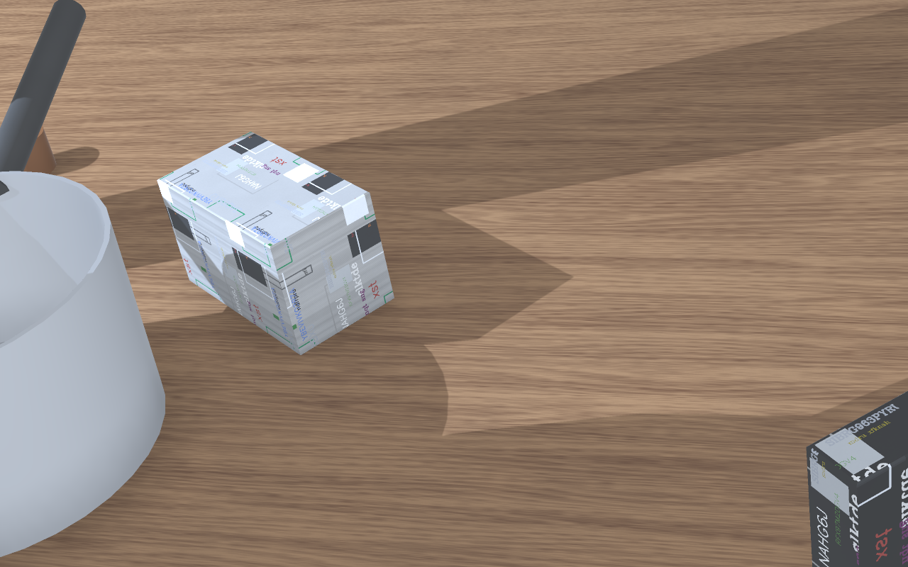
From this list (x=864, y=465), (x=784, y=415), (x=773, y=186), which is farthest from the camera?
(x=773, y=186)

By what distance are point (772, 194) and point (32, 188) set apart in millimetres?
432

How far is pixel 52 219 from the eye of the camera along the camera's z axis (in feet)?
2.847

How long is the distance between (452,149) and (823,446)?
0.482 meters

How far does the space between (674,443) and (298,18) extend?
2.058ft

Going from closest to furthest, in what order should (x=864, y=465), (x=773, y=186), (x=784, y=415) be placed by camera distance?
(x=864, y=465) → (x=784, y=415) → (x=773, y=186)

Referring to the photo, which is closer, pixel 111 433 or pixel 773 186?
pixel 111 433

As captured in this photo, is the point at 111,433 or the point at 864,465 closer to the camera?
the point at 864,465

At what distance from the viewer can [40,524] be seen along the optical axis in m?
0.770

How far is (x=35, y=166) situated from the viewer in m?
1.094

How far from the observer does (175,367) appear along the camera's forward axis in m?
0.879

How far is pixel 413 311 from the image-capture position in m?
0.885

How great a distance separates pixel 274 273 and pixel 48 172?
336 millimetres

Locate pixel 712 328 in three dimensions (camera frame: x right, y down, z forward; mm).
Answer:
(139, 24, 825)

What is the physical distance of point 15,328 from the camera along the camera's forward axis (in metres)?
0.920

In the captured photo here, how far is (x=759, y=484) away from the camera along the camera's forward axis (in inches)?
28.40

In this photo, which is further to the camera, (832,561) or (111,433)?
(111,433)

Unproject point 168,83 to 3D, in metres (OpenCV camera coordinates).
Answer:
(-0.222, -0.156, 1.195)

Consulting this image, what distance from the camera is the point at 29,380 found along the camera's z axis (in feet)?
2.402

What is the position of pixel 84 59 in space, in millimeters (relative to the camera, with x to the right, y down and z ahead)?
(-303, -184, 1259)

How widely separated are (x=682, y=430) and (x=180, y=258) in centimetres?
37.0

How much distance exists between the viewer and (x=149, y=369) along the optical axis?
2.705ft

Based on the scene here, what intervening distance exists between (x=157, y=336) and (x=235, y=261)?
7.5 centimetres
